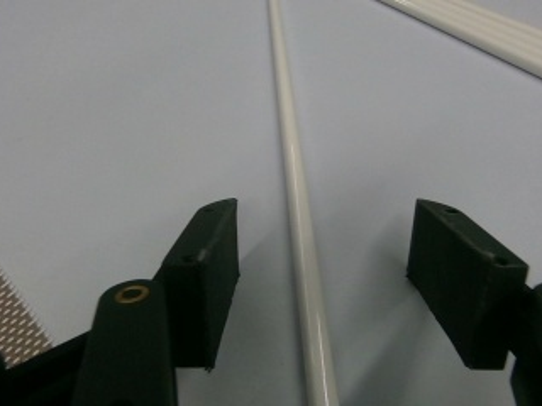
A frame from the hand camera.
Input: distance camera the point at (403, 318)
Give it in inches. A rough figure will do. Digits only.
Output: 4
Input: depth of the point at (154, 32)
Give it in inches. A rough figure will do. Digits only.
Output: 7
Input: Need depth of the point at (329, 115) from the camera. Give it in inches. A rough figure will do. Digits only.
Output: 5
